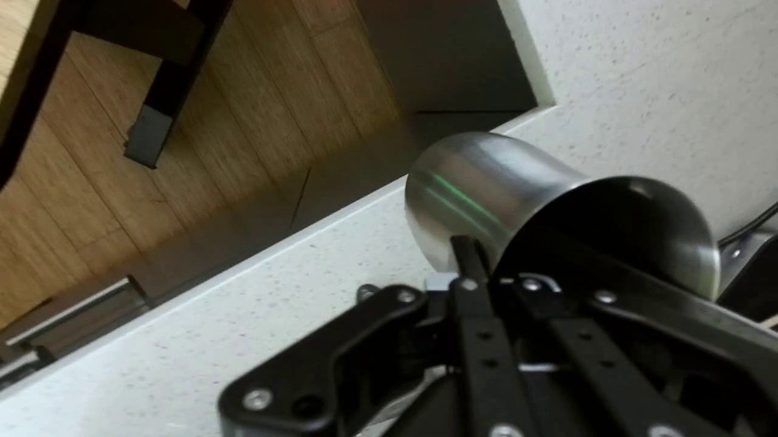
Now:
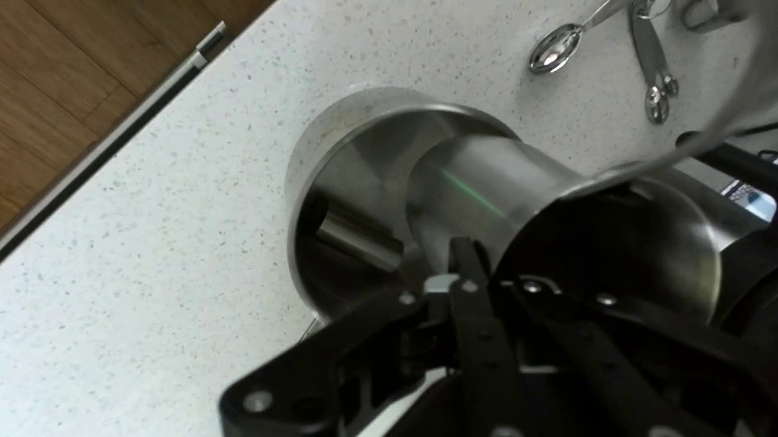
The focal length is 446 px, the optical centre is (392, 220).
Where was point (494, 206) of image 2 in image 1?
moved
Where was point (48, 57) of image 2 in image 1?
[69, 195]
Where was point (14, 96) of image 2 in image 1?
[29, 220]
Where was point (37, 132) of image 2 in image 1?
[37, 251]
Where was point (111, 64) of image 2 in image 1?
[119, 210]
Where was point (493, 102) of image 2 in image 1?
out of view
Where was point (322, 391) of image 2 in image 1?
on the gripper
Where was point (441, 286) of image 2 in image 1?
on the gripper
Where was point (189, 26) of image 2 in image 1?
[195, 193]
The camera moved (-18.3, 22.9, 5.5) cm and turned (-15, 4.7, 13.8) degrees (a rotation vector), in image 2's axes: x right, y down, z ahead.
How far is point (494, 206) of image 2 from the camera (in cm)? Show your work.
Match in image 1: it moved, so can't triangulate
Estimated depth ≈ 16.7 cm
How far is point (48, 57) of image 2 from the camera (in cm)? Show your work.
Match in image 1: (69, 195)
Lens distortion: small
With the camera's turn undone = (69, 195) rotated by (15, -4.7, -13.8) degrees = (-11, 161)
Shift in y = 161 − 57 = 104 px
Pixels from centre = 161 − 220 = -59 px
Depth = (focal length × move down − pixels from centre × move ahead) ÷ shift = (446 × 22.9 − (-59) × 5.5) ÷ 104 = (10213.4 − (-324.5)) ÷ 104 = 10537.9 ÷ 104 = 101.3 cm
